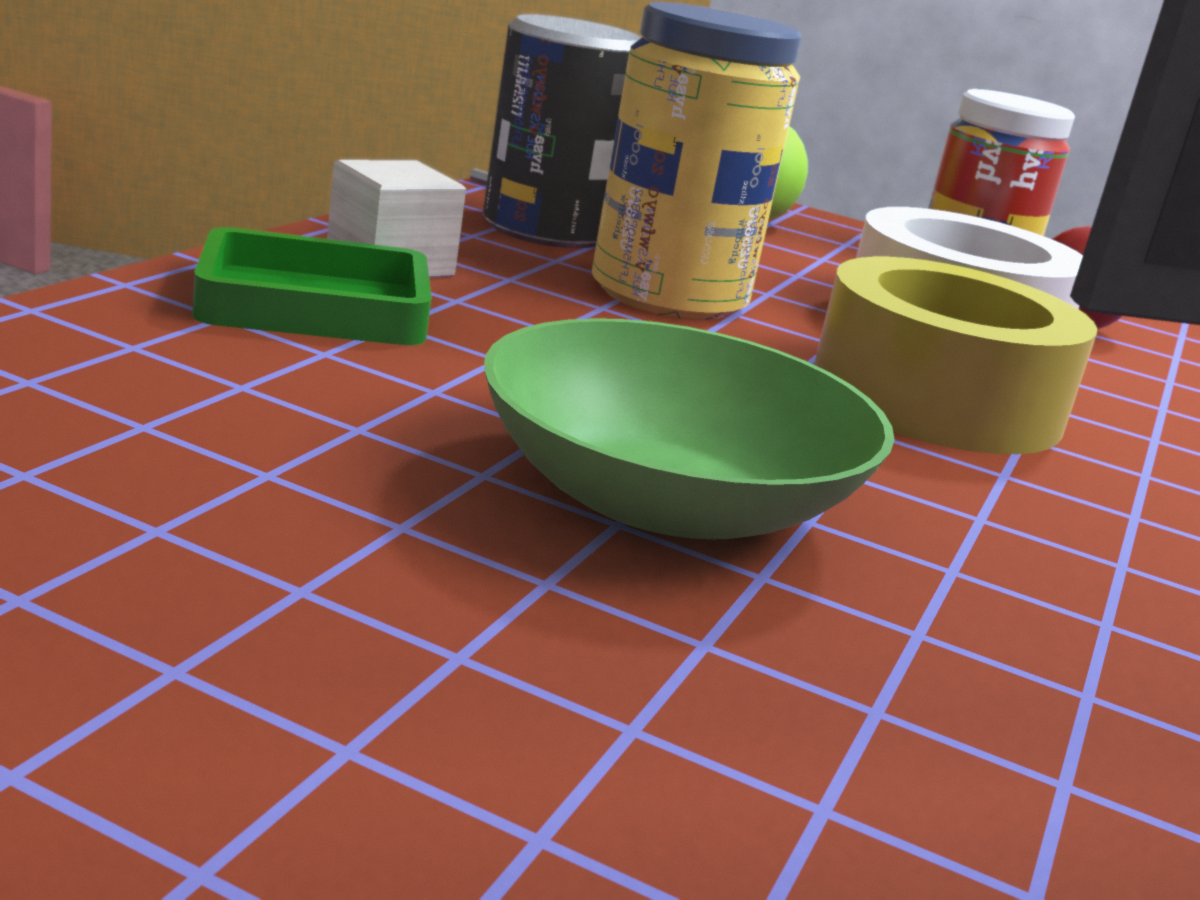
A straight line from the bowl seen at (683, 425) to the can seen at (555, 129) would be 25.6 centimetres long.
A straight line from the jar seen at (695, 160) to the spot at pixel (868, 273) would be 9.4 centimetres long.
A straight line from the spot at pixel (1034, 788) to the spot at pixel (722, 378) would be 21.2 centimetres long.
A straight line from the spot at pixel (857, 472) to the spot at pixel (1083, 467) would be 19.0 centimetres long.
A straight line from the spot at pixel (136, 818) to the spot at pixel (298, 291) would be 29.7 centimetres long.
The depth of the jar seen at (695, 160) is 62.2 centimetres.
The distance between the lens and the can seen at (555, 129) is 70.7 centimetres.
